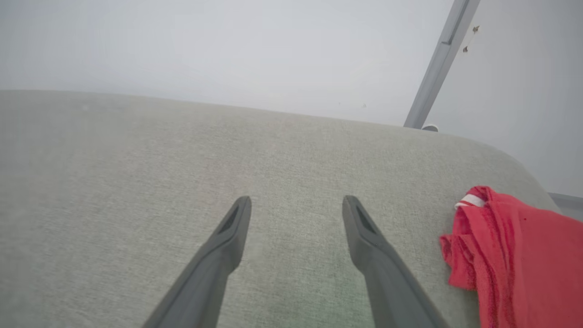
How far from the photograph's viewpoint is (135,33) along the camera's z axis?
1.638 feet

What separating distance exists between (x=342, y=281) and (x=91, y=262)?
0.201 meters

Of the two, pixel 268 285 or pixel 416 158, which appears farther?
pixel 416 158

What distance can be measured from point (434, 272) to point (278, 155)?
19.7 cm

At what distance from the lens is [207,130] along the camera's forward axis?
31.7 centimetres

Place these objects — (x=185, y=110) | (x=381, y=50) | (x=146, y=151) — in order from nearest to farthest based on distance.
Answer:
(x=146, y=151) → (x=185, y=110) → (x=381, y=50)

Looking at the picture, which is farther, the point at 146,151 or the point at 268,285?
the point at 146,151

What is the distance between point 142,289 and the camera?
16.1 cm

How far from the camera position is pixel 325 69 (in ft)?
1.660

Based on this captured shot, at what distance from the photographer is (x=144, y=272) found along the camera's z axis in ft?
0.556

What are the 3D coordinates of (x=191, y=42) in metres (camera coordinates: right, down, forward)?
(-0.227, -0.275, 0.501)

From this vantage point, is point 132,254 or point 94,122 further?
point 94,122

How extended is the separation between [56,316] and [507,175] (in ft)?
1.651

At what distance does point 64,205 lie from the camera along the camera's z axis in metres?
0.208

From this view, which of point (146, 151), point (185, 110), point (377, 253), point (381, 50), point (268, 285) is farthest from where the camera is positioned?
point (381, 50)

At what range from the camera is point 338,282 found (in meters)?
0.171

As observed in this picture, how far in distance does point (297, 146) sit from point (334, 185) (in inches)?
3.24

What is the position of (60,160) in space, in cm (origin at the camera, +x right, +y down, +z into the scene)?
(-27.8, -0.2, 25.6)

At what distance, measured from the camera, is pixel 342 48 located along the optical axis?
47.3 cm

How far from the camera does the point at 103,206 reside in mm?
210

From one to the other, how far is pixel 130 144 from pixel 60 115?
0.178 m

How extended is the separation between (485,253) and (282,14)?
493 mm

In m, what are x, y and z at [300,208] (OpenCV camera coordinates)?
(0.010, 0.045, 0.220)
